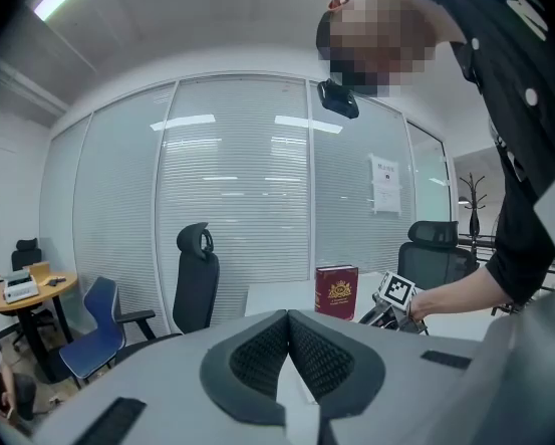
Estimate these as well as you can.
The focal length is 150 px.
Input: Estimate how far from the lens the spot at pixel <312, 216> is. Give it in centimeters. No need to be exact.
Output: 99 centimeters
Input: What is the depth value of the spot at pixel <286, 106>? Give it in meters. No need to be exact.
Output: 1.00 meters
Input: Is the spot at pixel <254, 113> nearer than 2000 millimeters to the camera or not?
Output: yes
